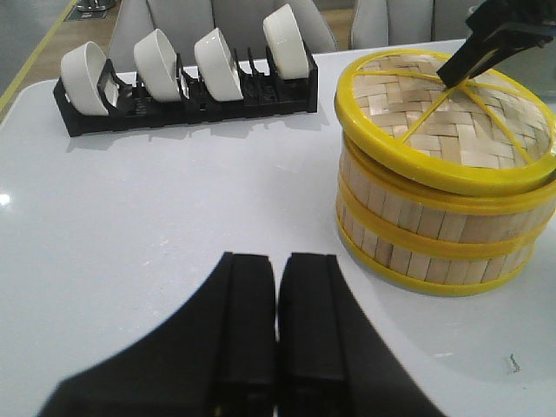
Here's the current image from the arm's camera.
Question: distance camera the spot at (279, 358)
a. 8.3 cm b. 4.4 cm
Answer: a.

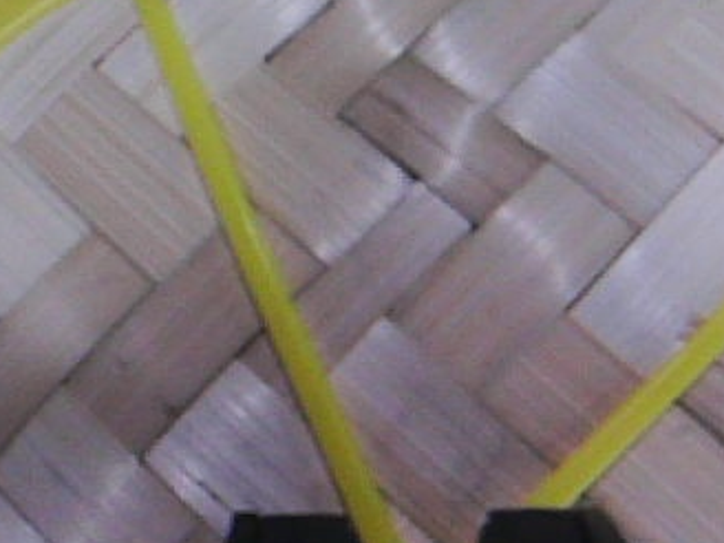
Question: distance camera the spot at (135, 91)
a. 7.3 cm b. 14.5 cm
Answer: b.

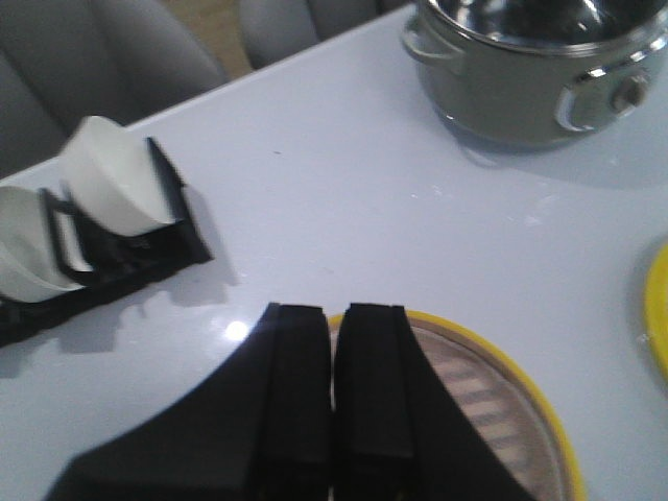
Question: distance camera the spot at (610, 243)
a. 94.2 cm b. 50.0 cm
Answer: b.

